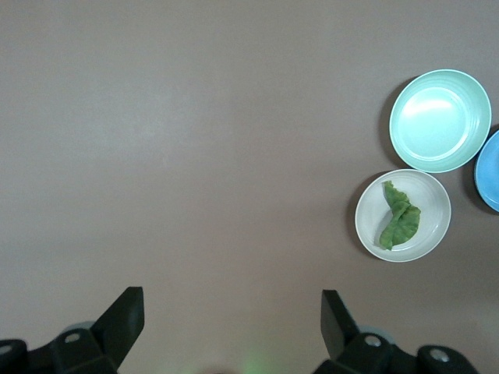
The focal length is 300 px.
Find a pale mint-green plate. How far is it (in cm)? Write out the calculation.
Location: (440, 118)
Edge pixels: (440, 70), (440, 171)
Apparent span = 171 − 70 = 101 px
Physical span ≈ 19.7 cm
Depth = focal length × physical span ÷ apparent span = 300 × 19.7 ÷ 101 = 58.5 cm
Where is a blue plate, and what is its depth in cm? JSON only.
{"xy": [487, 163], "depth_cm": 61.7}
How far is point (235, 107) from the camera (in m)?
0.60
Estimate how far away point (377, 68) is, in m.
0.59
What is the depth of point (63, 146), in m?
0.61
